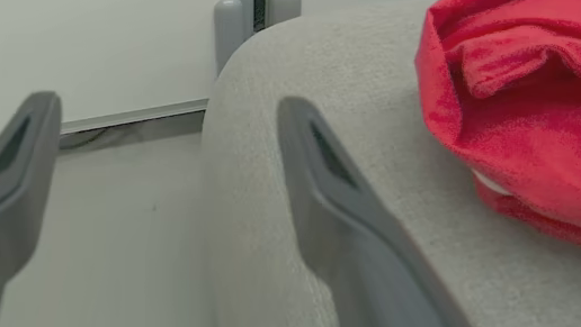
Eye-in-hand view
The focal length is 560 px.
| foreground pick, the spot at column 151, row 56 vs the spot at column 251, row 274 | the spot at column 251, row 274 |
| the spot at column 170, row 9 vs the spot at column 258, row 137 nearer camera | the spot at column 258, row 137 |
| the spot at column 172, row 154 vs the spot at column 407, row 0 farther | the spot at column 172, row 154 |
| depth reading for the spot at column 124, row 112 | 76.3 centimeters |
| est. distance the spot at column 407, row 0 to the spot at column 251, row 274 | 27.9 centimeters |
